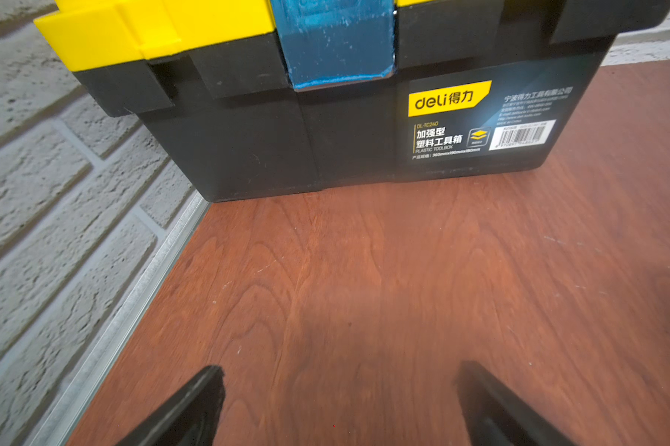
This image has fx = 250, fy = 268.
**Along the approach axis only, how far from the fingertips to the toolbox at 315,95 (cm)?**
about 13.0 centimeters

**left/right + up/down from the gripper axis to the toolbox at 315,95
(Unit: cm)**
left: 1.9 centimeters, up: 8.7 centimeters

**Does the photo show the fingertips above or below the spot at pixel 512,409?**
above

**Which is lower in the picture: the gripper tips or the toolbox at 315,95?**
the gripper tips

